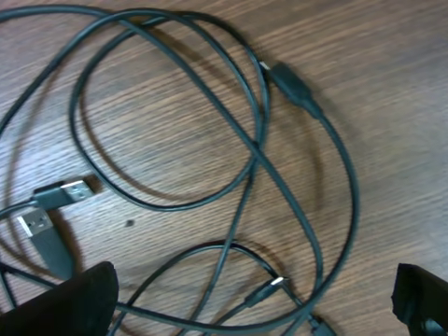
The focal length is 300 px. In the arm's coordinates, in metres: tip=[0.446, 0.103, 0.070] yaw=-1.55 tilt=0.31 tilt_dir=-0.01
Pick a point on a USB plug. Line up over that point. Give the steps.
USB plug: at (59, 195)
Going straight down, the gripper lands at: (259, 212)
Gap right in the image ≈ -0.112 m
Gap up in the image ≈ 0.010 m
Image right, in the arm's axes = (cos(yaw), sin(yaw)) = (cos(-1.55), sin(-1.55)) = (0.021, -1.000)
Image up, in the arm's axes = (-sin(yaw), cos(yaw)) = (1.000, 0.021)
Move = gap right · image right + gap up · image up = -0.112 · (0.021, -1.000) + 0.010 · (1.000, 0.021) = (0.008, 0.112) m
New position = tip + move = (0.446, 0.103) + (0.008, 0.112) = (0.454, 0.215) m
Length of the move = √(0.008² + 0.112²) = 0.112 m
Lined up already (within 0.02 m)? 0.112 ≥ 0.02, so no
